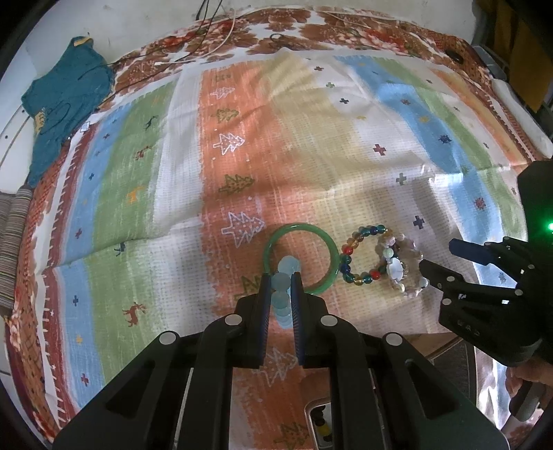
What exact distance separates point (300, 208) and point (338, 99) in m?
0.22

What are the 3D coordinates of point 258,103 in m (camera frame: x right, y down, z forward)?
(-0.034, -0.198, 0.294)

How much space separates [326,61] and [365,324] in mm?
496

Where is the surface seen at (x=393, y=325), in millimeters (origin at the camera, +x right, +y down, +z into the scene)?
(111, 94, 171)

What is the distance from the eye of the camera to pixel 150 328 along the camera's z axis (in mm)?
170

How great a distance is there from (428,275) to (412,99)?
0.36m

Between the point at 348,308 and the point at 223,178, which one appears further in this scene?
the point at 223,178

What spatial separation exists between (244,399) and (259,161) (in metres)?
0.26

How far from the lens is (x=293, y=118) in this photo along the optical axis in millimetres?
274

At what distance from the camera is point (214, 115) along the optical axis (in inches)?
11.19

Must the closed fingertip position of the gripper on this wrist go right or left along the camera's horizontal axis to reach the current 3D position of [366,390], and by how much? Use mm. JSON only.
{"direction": "right", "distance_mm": 24}

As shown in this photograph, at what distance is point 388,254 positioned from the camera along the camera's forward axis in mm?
190

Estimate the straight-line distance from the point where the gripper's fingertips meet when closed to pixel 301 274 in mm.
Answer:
69

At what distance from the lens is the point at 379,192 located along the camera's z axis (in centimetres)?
22.0

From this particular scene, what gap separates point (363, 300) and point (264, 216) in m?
0.13

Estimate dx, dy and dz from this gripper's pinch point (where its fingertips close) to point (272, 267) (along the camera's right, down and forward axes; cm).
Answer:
(-0.7, 0.2, 6.9)

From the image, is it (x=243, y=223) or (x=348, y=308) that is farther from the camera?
(x=243, y=223)

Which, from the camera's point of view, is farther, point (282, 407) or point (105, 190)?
point (105, 190)

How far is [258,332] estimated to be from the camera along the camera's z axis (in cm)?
7.4

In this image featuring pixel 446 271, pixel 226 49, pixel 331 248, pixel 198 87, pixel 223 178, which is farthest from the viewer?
pixel 226 49

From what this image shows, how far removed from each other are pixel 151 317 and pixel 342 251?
20.6 cm

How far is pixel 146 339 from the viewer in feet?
0.54

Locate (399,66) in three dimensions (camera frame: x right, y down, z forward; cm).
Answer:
(31.6, -42.9, 37.2)

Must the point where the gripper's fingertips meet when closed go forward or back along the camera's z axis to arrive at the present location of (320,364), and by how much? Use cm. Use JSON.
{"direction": "back", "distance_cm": 6.7}

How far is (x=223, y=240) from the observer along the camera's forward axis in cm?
20.5

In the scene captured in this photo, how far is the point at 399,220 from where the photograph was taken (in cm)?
20.8

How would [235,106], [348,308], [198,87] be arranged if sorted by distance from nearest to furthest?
[348,308]
[235,106]
[198,87]
